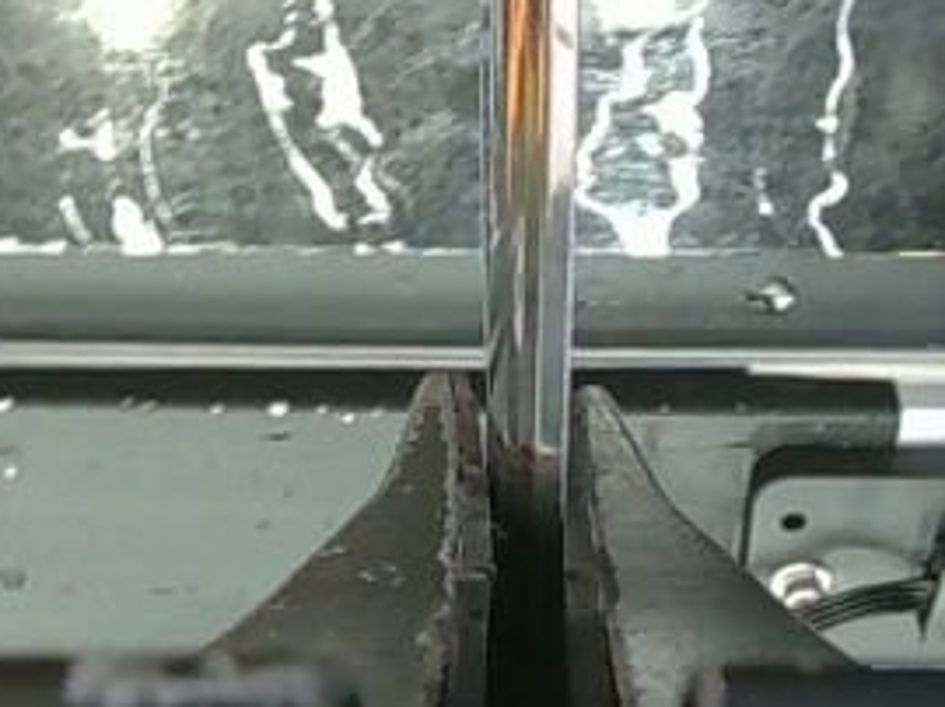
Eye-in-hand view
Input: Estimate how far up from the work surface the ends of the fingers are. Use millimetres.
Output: 117 mm
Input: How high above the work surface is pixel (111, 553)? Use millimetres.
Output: 0 mm
